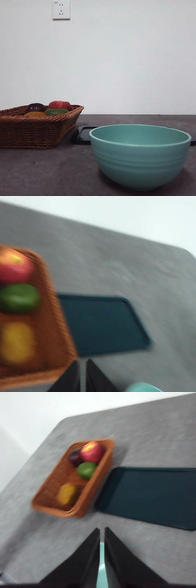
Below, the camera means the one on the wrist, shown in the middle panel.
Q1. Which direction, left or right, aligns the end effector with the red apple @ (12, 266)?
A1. left

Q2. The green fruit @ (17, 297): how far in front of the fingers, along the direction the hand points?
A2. 11.9 inches

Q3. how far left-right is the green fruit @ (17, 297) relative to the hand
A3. 4.5 inches left

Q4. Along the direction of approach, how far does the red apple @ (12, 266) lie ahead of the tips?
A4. 13.3 inches

